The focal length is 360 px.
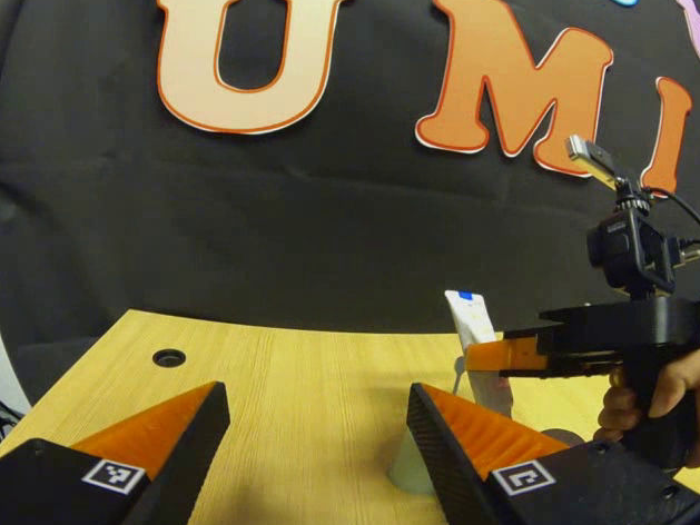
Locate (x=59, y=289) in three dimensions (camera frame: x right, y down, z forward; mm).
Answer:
(-523, 70, 488)

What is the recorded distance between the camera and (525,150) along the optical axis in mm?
542

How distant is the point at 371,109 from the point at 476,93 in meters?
0.18

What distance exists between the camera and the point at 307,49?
1.471 ft

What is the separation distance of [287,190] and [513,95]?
428 millimetres

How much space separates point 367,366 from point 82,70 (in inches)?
29.87

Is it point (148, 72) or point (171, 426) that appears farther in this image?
point (148, 72)

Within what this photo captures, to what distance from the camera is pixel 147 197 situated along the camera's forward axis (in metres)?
0.52

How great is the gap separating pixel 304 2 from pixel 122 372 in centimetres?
71.2

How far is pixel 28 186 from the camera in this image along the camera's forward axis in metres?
0.40

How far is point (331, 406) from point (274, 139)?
0.45 metres

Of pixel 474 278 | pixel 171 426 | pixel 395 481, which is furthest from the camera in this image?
pixel 474 278

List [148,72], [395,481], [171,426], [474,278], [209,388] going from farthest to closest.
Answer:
[474,278]
[148,72]
[395,481]
[209,388]
[171,426]

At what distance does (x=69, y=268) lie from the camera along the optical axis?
49.3 centimetres

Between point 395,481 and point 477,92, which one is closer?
point 395,481

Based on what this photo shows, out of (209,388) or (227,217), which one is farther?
(227,217)

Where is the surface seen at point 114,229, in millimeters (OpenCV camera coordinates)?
(-414, -59, 525)

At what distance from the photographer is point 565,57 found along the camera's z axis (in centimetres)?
46.2

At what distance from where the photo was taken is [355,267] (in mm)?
612

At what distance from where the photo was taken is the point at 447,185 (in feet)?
1.84

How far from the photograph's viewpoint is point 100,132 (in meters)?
0.45

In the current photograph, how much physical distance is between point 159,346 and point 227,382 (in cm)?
15.4

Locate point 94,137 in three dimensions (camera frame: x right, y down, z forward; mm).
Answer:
(-427, -232, 448)
